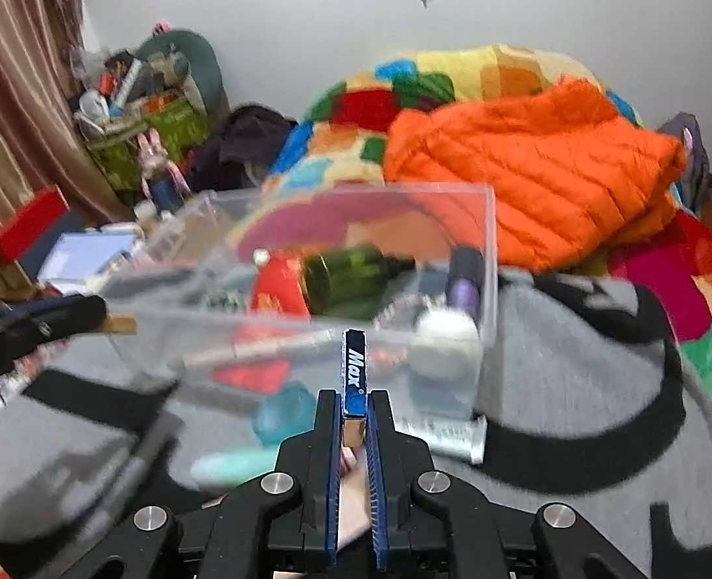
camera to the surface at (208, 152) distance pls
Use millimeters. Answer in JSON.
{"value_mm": 1010}
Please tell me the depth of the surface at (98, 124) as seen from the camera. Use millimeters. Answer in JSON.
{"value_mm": 1562}
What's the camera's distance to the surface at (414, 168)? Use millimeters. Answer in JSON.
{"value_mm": 597}
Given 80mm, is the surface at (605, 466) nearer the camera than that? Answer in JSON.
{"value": false}
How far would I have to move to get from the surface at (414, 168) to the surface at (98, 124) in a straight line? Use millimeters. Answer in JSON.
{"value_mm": 1761}
